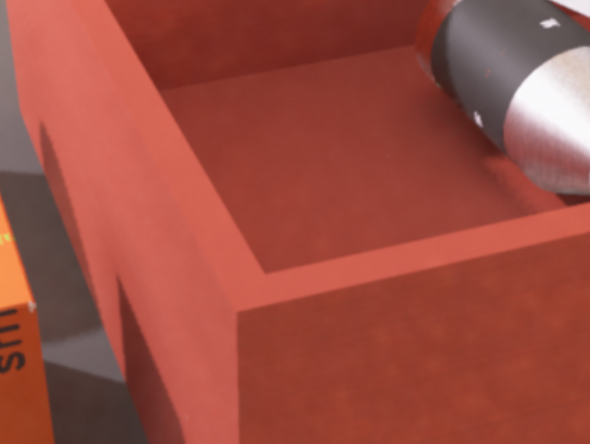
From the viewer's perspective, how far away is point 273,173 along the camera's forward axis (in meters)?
0.497

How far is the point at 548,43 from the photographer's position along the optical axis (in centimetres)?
47.1

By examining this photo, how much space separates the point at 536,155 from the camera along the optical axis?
462 mm

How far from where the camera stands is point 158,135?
297 millimetres

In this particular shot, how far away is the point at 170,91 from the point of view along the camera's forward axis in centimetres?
55.0

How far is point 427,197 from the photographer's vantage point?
48.4cm

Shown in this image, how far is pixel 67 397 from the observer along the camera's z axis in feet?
1.298

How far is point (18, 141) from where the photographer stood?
52.1cm

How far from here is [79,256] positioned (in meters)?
0.449
